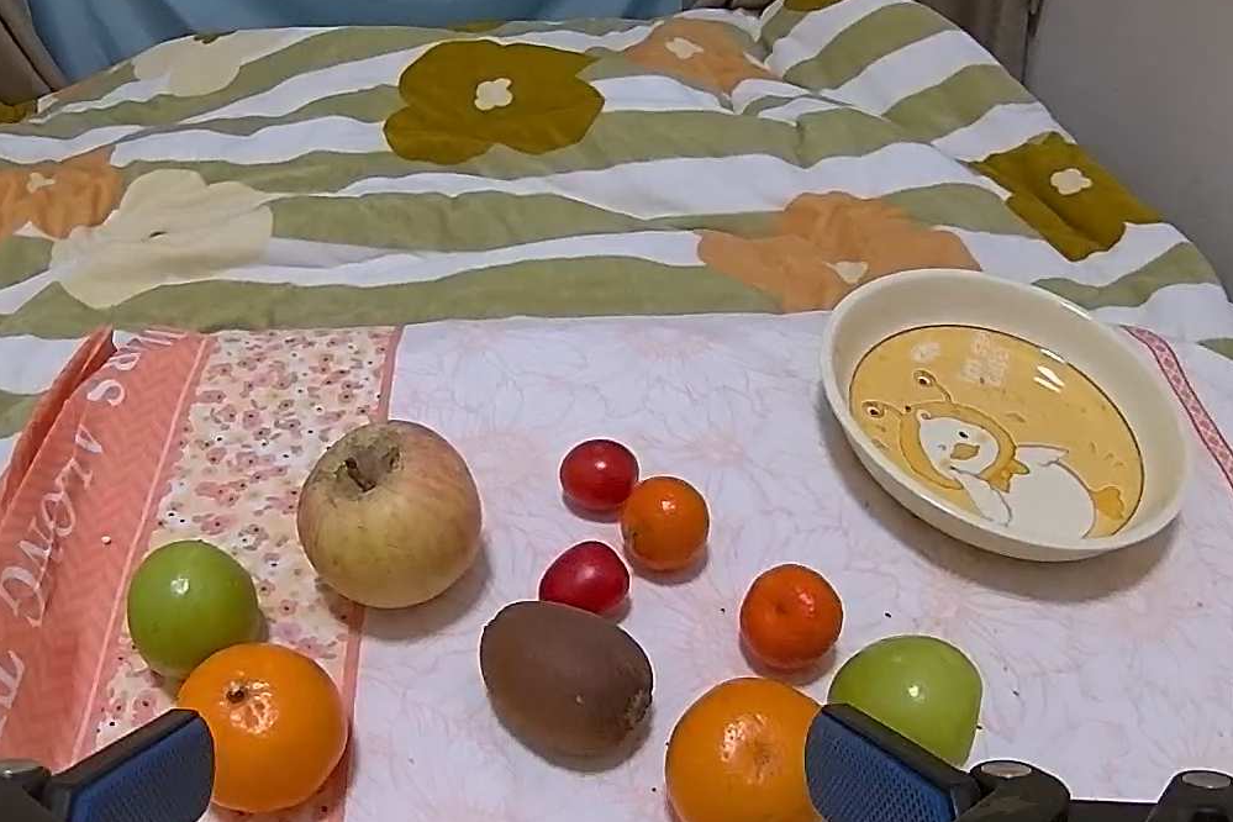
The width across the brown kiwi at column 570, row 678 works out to 63 mm.
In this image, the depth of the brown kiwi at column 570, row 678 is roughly 307 mm.
